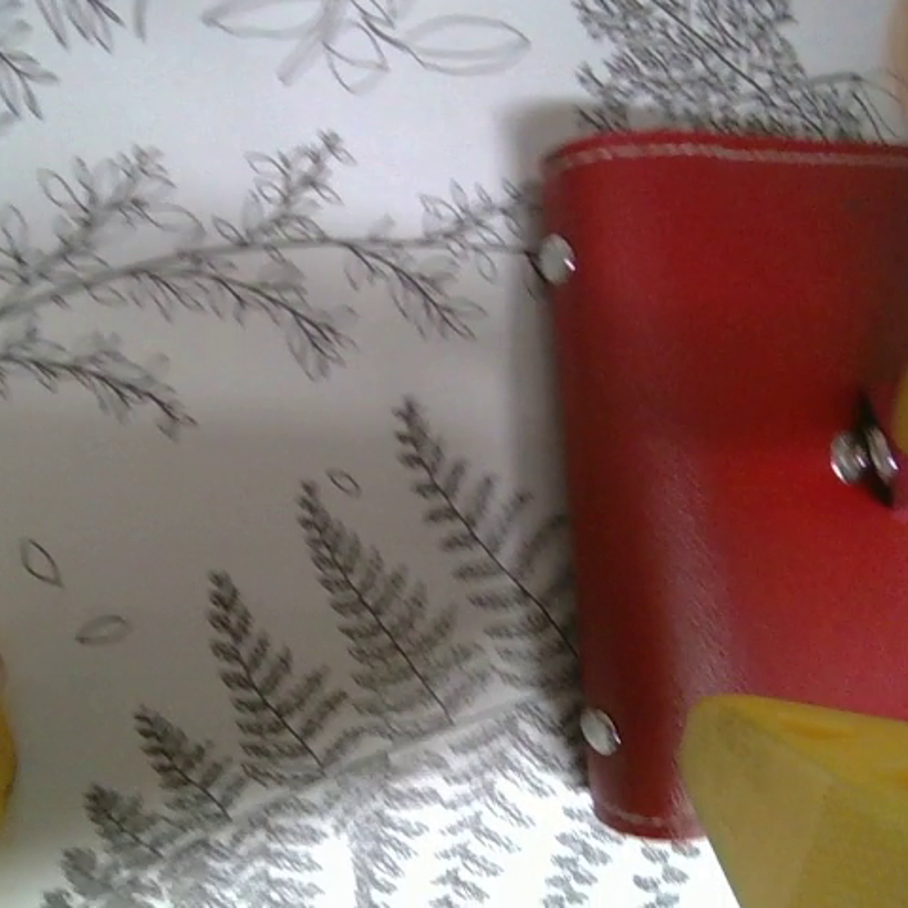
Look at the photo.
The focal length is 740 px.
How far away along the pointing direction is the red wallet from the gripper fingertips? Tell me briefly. Estimated 43 mm.
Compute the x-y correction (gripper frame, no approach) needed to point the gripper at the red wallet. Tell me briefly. Go 57 mm to the right and 47 mm up.
